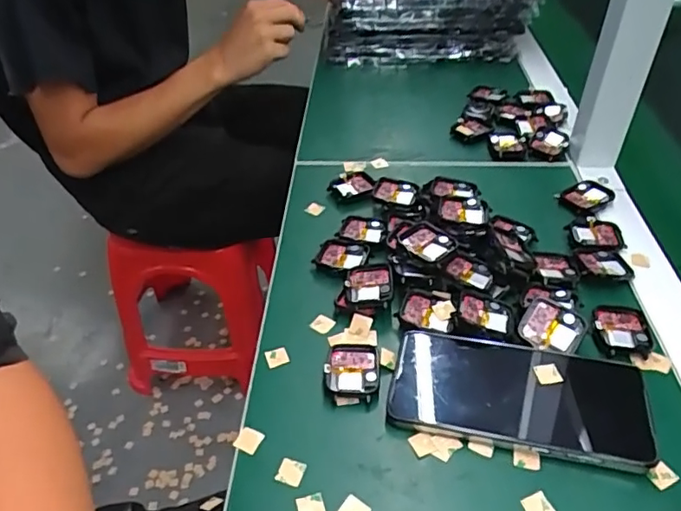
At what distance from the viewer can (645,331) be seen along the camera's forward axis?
1.346ft

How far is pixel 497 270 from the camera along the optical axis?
0.45 meters

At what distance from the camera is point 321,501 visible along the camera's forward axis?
33.0 centimetres

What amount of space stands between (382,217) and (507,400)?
0.22 meters

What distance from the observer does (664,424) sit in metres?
0.35

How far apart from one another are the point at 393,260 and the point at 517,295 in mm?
103

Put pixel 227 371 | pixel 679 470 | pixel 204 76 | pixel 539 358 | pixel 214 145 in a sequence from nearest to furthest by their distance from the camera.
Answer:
pixel 679 470 → pixel 539 358 → pixel 204 76 → pixel 214 145 → pixel 227 371

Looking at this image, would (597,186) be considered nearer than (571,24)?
Yes

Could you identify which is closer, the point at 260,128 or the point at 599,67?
the point at 599,67

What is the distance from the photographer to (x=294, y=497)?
0.33m

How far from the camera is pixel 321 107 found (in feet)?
2.63

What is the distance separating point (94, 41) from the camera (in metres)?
0.74

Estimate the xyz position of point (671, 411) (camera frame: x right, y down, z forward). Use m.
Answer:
(0.217, 0.102, 0.366)

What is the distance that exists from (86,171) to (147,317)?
759 mm

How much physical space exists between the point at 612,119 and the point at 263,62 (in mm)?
438

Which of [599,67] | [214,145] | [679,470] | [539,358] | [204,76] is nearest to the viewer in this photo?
[679,470]

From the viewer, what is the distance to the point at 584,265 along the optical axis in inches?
18.28

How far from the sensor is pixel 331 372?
1.287 feet

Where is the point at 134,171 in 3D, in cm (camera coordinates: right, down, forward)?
(-32.6, -13.4, 88.5)

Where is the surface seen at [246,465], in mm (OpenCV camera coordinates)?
(-59, 132, 350)

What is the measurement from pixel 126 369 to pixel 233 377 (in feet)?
0.94

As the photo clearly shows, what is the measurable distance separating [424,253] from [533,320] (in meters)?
0.10

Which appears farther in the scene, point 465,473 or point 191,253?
point 191,253
